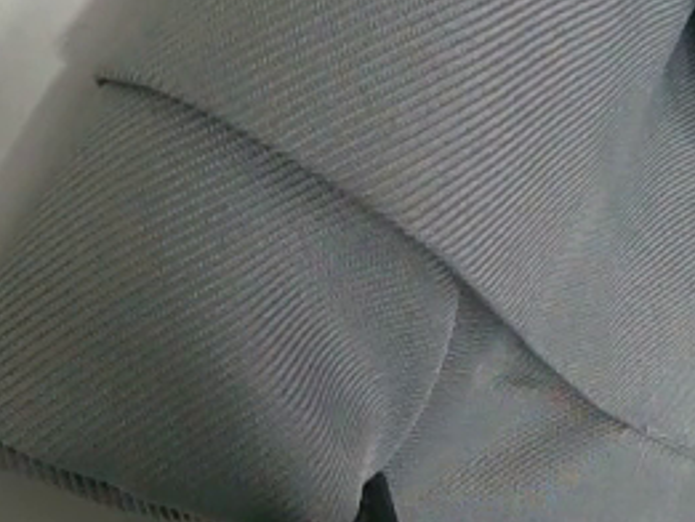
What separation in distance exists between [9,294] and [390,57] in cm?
4.5

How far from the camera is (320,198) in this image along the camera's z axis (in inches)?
4.45

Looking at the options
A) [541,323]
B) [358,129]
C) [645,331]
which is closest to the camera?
[358,129]

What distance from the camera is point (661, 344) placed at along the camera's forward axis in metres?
0.169

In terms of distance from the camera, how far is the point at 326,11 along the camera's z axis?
10.7 cm

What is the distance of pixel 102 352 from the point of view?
0.349 feet

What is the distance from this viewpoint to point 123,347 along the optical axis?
10.7 centimetres

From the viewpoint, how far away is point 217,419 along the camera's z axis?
0.365 feet

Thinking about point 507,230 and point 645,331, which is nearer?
point 507,230

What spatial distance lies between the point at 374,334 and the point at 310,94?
3.0cm

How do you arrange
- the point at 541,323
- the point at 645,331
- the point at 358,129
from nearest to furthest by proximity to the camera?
1. the point at 358,129
2. the point at 541,323
3. the point at 645,331

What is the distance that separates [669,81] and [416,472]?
6.7cm

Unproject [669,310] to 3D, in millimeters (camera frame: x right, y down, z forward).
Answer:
(52, 8, 168)

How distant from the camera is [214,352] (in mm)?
109

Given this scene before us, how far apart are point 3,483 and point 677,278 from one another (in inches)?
4.22

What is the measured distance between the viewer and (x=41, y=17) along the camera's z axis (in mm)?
104

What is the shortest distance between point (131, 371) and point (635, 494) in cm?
10.9

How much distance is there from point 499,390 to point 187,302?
6.1cm

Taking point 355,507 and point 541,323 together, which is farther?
point 541,323

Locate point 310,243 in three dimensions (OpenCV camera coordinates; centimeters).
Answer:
(-0.4, -0.2, 11.3)

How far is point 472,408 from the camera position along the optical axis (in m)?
0.150

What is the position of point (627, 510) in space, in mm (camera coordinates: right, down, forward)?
(50, 45, 183)

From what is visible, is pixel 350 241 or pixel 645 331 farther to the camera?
pixel 645 331
